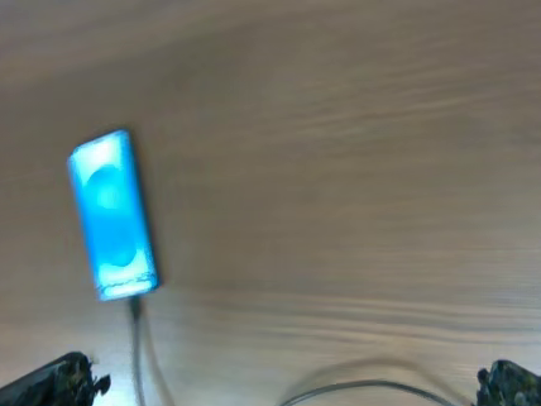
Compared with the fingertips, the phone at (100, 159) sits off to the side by 195mm to the left.
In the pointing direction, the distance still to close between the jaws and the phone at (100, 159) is 329mm.
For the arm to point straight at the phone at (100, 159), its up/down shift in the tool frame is 39mm down.
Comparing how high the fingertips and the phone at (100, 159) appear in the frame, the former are lower.
